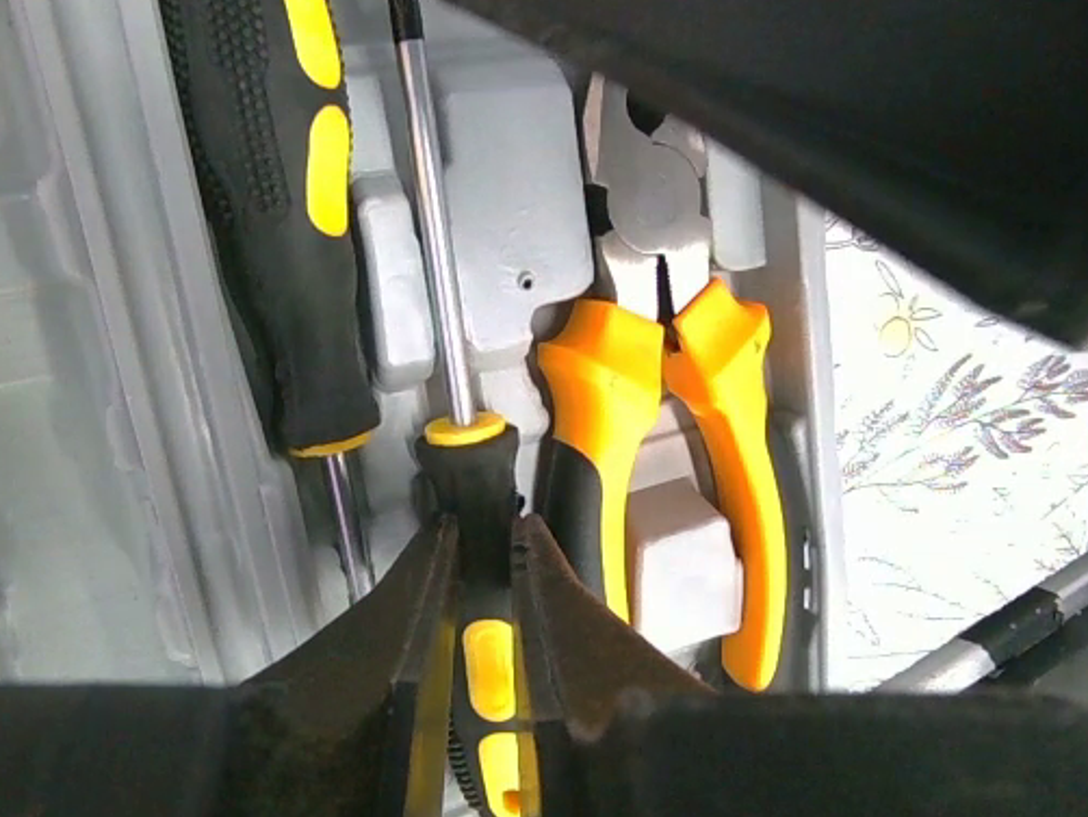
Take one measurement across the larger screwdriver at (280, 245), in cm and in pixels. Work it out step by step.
Real size ~ 1.9 cm
Edge pixels: (219, 258), (348, 231)
Apparent size = sqrt((348 - 219)**2 + (258 - 231)**2) = 132 px
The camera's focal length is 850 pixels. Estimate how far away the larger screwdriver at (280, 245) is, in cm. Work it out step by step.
Distance from the camera = focal length * real size / apparent size = 850 * 1.9 / 132 = 12.2 cm
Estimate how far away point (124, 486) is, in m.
0.136
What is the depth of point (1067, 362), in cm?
23.6
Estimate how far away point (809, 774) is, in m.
0.032
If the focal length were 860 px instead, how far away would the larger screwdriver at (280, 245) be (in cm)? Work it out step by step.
Distance from the camera = focal length * real size / apparent size = 860 * 1.9 / 132 = 12.4 cm
